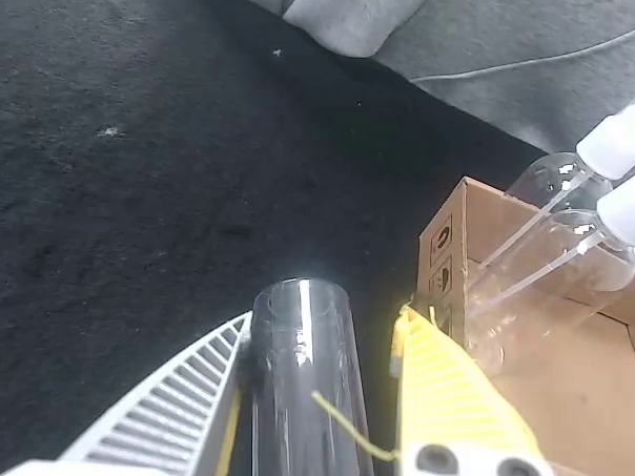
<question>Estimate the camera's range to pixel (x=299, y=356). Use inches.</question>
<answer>The depth is 4.8 inches.</answer>
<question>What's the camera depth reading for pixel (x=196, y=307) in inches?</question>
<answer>Pixel (x=196, y=307) sits about 8.8 inches away.</answer>
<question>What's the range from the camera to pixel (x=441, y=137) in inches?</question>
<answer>It's about 15.6 inches away.</answer>
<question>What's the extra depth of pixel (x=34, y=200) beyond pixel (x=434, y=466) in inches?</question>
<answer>The gap is 5.9 inches.</answer>
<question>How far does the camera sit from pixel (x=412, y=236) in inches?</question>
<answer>12.1 inches or so.</answer>
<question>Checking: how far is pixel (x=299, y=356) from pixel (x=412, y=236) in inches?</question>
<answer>approx 7.8 inches</answer>
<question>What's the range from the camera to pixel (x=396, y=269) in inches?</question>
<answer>Roughly 11.2 inches.</answer>
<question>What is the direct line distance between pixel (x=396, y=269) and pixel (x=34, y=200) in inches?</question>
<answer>Around 7.7 inches.</answer>
